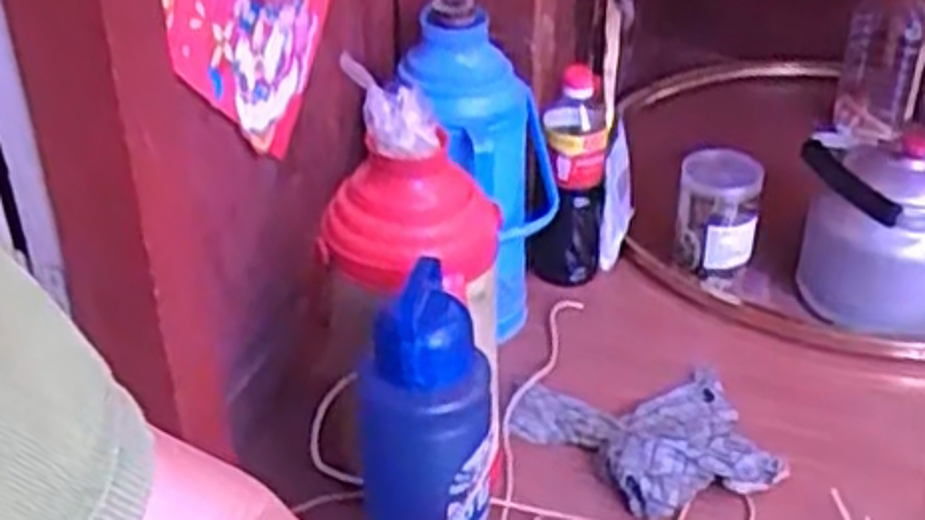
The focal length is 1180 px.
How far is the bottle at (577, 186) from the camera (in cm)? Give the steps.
Endpoints: (578, 63), (562, 286)
Physical size ≈ 26.7 cm
Apparent size = sqrt((578 - 562)^2 + (286 - 63)^2) = 224 px
Distance = focal length * physical size / apparent size = 1180 * 26.7 / 224 = 140.7 cm
